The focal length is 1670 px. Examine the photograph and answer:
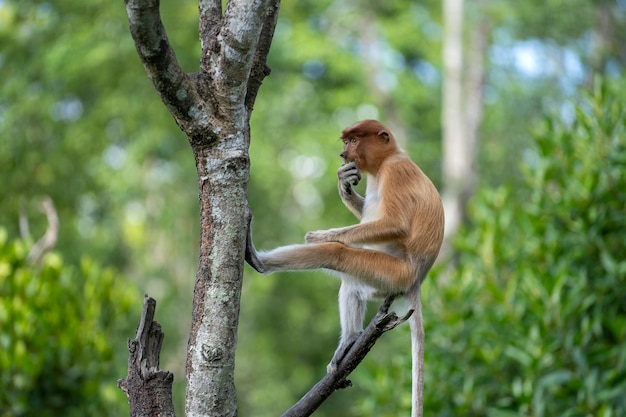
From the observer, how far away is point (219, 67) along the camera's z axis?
471 centimetres

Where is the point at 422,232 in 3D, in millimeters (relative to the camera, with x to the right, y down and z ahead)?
(422, 93, 6445)

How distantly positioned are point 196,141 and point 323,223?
2870cm

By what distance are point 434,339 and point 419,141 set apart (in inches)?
874

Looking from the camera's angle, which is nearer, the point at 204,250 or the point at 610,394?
the point at 204,250

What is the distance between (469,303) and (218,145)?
6939 mm

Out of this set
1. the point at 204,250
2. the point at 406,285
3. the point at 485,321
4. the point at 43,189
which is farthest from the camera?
the point at 43,189

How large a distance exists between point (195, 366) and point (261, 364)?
86.6ft

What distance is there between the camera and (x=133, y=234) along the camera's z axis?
107 feet

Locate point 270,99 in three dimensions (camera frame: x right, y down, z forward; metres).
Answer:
(-0.77, -1.97, 30.16)

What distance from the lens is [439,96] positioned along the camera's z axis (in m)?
33.8

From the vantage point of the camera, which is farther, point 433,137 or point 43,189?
point 433,137

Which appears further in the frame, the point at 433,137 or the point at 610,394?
the point at 433,137

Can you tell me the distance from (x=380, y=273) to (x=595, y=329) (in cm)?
376

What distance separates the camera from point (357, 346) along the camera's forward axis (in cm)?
531

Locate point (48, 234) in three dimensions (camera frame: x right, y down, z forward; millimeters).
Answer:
(-1768, 174, 11164)

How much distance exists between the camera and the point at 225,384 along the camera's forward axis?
466 centimetres

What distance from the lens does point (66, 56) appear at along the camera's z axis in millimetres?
25500

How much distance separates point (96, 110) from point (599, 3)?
8.39m

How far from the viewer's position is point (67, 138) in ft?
84.9

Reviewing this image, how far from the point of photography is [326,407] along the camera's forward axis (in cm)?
3347

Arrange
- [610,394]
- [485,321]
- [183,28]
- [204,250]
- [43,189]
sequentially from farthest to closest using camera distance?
[183,28] → [43,189] → [485,321] → [610,394] → [204,250]

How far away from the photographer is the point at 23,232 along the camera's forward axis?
11.6 m
